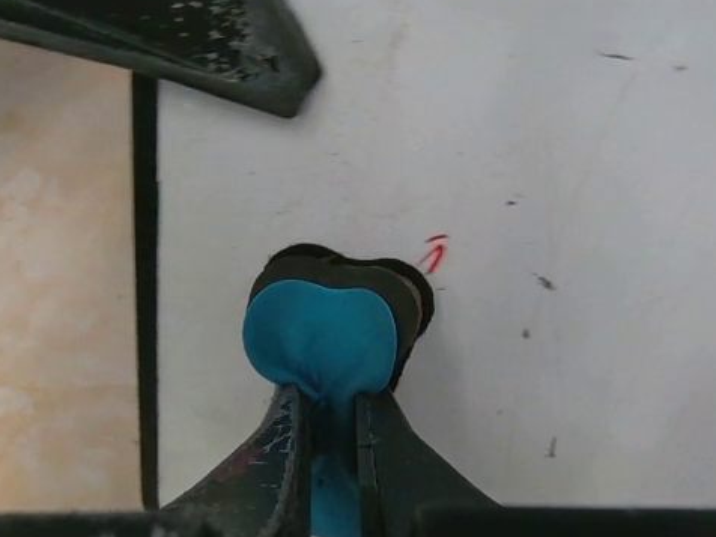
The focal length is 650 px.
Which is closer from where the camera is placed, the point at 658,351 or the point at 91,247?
the point at 658,351

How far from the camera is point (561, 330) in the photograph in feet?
0.46

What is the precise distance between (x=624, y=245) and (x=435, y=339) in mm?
46

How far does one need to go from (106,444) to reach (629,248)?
0.20 metres

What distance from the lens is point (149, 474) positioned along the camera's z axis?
0.630 feet

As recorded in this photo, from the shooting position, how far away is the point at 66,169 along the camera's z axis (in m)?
0.29

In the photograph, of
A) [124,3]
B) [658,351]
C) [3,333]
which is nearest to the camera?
[124,3]

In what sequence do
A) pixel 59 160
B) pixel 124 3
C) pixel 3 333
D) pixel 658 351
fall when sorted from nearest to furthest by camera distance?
pixel 124 3 → pixel 658 351 → pixel 3 333 → pixel 59 160

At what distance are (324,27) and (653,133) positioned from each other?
6.3 cm

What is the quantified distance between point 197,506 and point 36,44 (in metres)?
0.09

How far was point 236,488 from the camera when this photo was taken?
8.3 centimetres

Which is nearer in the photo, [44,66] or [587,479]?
[587,479]

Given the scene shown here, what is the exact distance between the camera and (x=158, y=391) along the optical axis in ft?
0.57

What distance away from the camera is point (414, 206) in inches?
5.37

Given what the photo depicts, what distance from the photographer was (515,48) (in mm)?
118

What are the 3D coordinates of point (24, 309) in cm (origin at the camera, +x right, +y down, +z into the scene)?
(-13.3, 1.6, 25.9)

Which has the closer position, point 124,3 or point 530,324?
point 124,3

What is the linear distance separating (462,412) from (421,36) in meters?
0.09

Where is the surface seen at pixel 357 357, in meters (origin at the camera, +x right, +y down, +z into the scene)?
(0.000, 0.017, 0.124)

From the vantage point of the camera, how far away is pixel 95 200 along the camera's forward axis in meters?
0.28

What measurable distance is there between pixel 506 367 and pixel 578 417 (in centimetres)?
2.1

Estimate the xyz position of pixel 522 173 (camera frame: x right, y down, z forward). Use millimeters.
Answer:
(32, -18, 128)

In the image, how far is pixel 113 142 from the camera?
0.29 m
